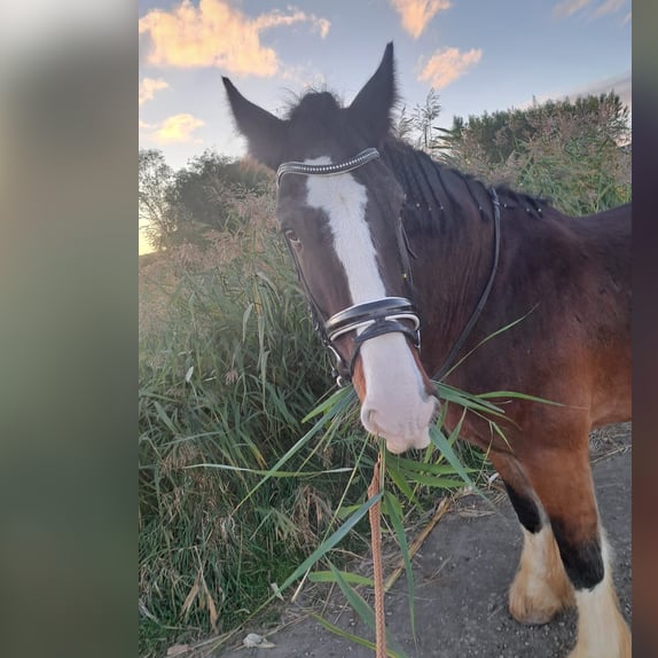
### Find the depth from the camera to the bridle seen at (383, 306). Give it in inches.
40.0 inches

